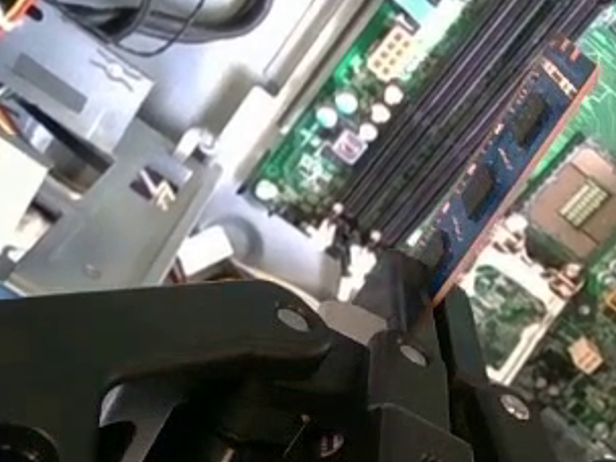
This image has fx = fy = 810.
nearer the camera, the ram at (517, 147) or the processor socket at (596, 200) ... The ram
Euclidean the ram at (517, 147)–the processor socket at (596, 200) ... 8 inches
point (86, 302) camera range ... 4 inches
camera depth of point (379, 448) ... 3 inches
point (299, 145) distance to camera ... 14 inches
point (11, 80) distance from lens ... 12 inches
